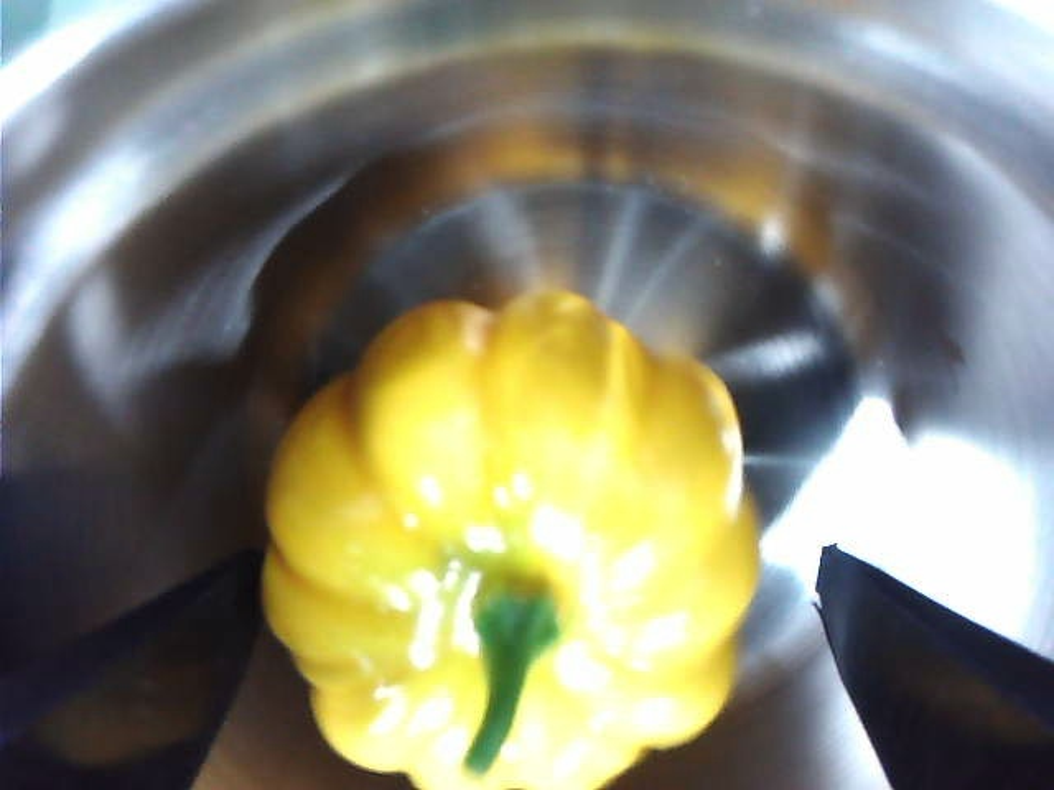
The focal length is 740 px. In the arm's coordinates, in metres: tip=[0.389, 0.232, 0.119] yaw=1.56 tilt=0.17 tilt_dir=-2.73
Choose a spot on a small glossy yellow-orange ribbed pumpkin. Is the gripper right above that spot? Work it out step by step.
Small glossy yellow-orange ribbed pumpkin: pixel (511, 543)
Going straight down, the gripper lands at: (546, 571)
Error right in the picture ≈ -0.003 m
Error up in the picture ≈ 0.016 m
Picture right, in the arm's axes = (cos(yaw), sin(yaw)) = (cos(1.56), sin(1.56)) = (0.011, 1.000)
Picture up, in the arm's axes = (-sin(yaw), cos(yaw)) = (-1.000, 0.011)
Move = error right × picture right + error up × picture up = -0.003 × (0.011, 1.000) + 0.016 × (-1.000, 0.011) = (-0.016, -0.003) m
Target = tip + move = (0.389, 0.232) + (-0.016, -0.003) = (0.373, 0.229) m
Distance to move = √((-0.016)² + (-0.003)²) = 0.016 m
Lined up (within 0.02 m)? 0.016 < 0.02, so yes
